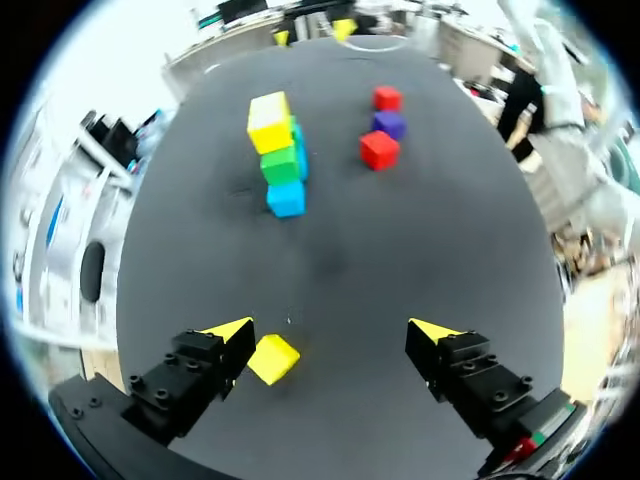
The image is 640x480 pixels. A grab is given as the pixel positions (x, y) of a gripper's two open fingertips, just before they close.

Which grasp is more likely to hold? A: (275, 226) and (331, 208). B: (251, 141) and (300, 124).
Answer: B

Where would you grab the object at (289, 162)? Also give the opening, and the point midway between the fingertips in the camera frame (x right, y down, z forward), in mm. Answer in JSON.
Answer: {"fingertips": [[248, 151], [304, 137]], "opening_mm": 55, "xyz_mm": [-50, -95, 178]}

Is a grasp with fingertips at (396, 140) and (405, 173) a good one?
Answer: No

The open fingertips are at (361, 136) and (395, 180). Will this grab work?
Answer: Yes

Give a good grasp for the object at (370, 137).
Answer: [[355, 169], [399, 145]]

